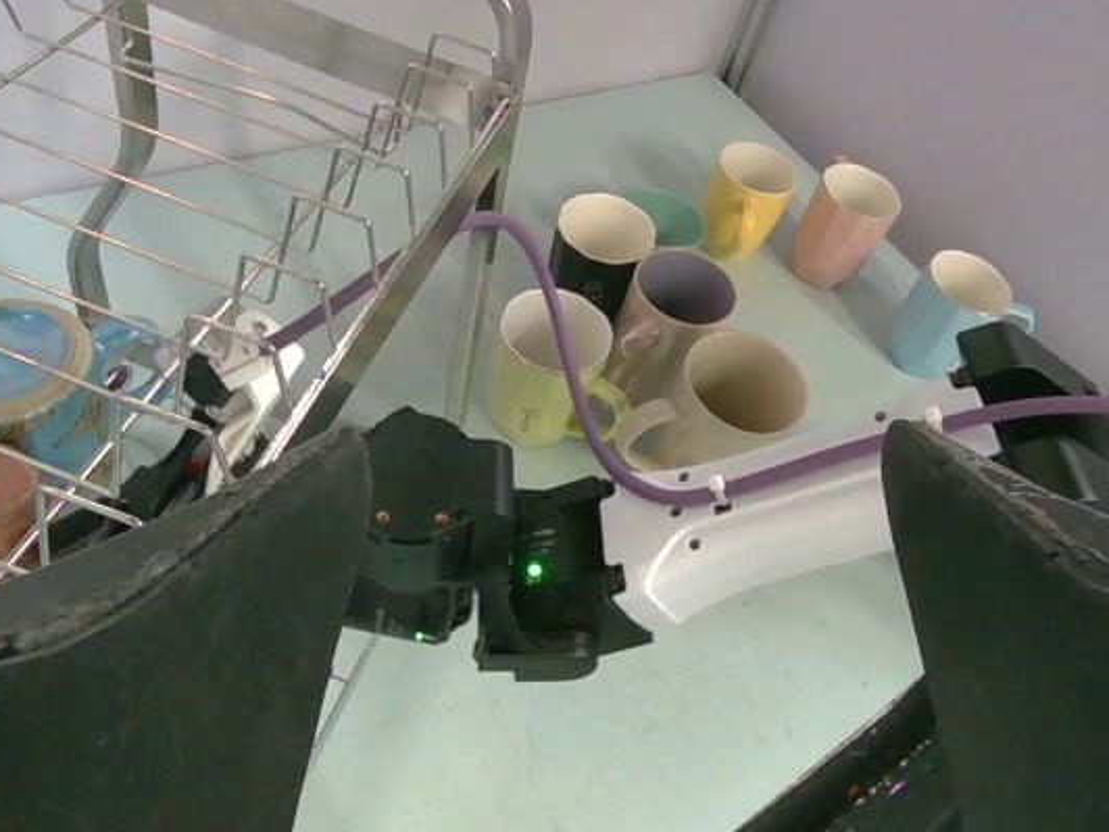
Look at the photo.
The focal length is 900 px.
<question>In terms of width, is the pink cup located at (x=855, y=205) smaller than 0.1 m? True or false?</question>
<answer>True</answer>
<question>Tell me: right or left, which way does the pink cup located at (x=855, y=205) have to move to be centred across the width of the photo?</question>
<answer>Left</answer>
